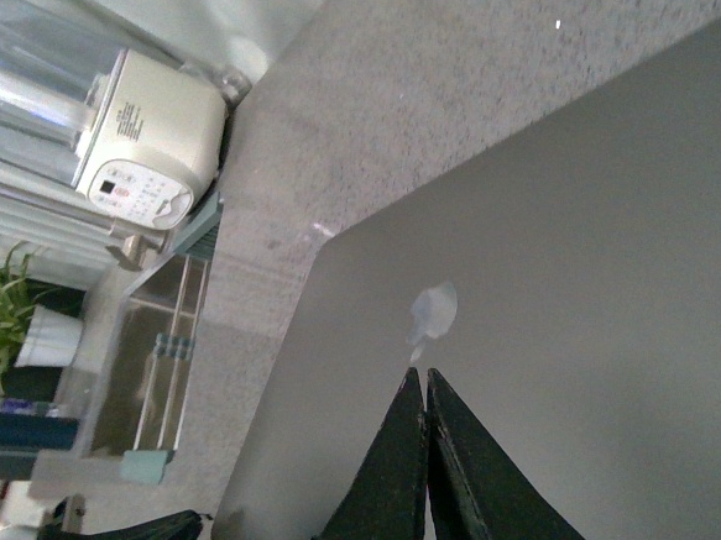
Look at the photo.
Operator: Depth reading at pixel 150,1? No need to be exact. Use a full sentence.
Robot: From the lens, pixel 150,1 is about 26 inches away.
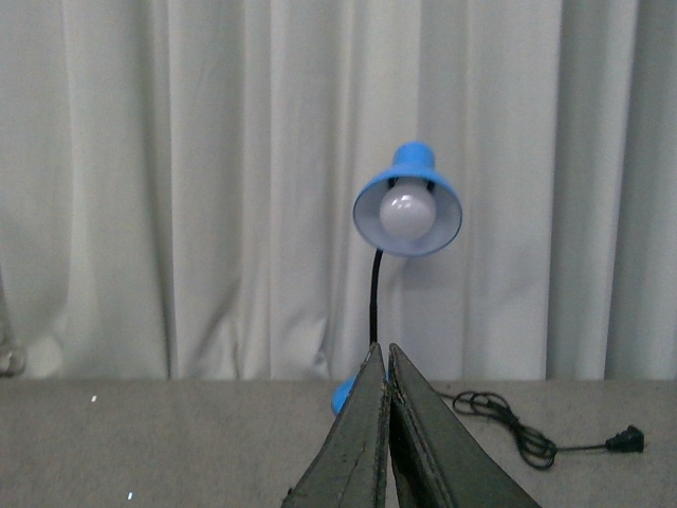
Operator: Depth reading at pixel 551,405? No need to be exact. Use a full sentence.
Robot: From the lens, pixel 551,405 is about 23 inches away.
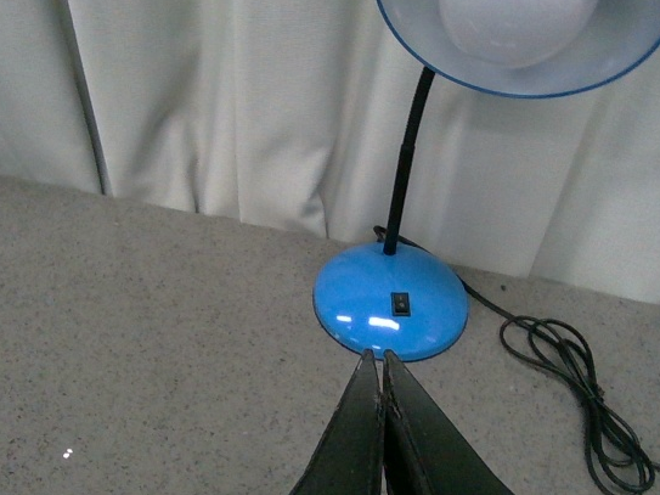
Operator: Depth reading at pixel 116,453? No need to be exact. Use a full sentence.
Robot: From the lens, pixel 116,453 is about 13 inches away.
